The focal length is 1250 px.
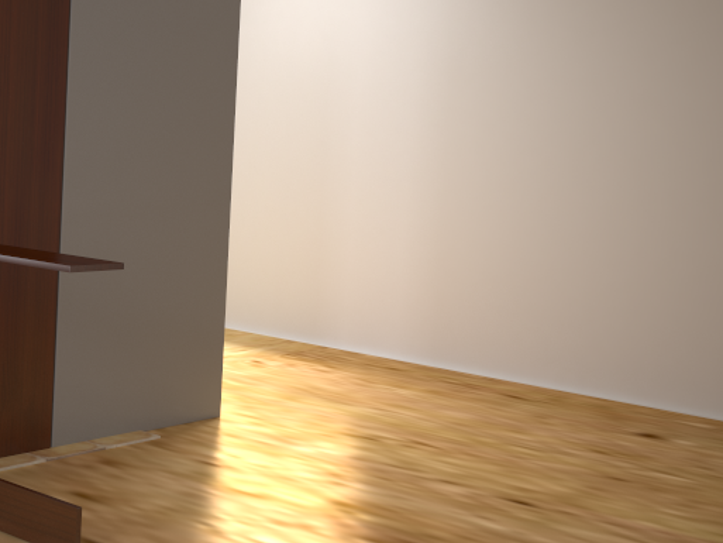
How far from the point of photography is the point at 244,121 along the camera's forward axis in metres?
7.53

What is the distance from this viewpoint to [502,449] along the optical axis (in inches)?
198

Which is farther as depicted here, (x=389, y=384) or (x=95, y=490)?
(x=389, y=384)

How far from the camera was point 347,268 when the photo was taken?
23.4 feet

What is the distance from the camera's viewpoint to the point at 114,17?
450 cm

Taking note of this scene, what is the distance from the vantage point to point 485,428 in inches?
212

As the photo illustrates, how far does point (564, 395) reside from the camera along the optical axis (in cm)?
622

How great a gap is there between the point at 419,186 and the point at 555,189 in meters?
0.81

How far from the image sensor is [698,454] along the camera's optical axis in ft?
17.0

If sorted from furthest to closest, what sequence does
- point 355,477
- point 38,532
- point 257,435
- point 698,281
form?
point 698,281 → point 257,435 → point 355,477 → point 38,532

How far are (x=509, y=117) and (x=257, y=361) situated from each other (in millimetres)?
1819

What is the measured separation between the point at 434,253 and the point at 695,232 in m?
1.42

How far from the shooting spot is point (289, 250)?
7.37 metres

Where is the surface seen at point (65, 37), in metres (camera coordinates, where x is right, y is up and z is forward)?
(-1.05, 0.83, 4.32)

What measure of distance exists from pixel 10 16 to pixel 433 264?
3213mm

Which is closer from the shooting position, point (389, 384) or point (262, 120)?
point (389, 384)

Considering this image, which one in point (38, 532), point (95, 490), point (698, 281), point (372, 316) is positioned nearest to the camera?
point (38, 532)

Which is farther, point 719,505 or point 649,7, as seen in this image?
point 649,7

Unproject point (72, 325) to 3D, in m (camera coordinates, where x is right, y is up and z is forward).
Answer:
(-1.06, -0.20, 4.50)

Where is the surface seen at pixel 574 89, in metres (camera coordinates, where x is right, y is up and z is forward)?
(1.05, 0.90, 6.26)

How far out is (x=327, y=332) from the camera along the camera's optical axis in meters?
7.23

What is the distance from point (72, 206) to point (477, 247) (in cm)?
274

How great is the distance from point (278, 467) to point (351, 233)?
277 cm
